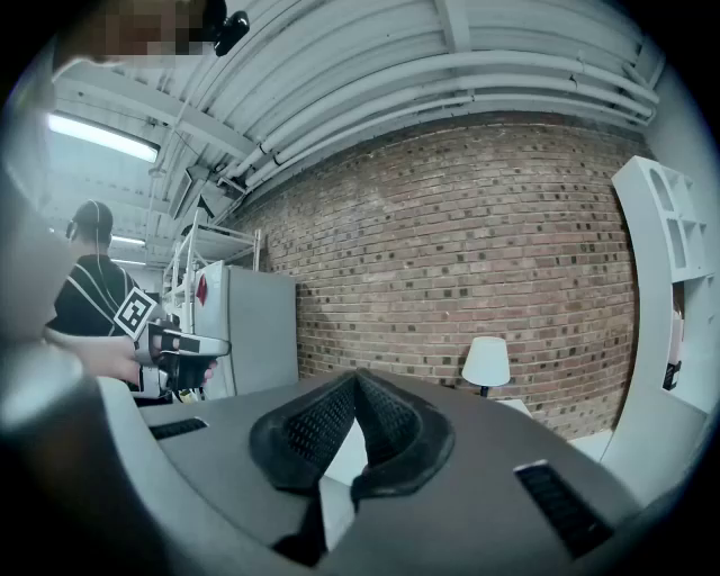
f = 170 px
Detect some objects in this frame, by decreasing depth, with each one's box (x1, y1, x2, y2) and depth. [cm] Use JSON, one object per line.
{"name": "gray refrigerator", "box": [194, 261, 298, 399], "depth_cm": 88.3}
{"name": "white table lamp", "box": [462, 336, 510, 397], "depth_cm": 55.9}

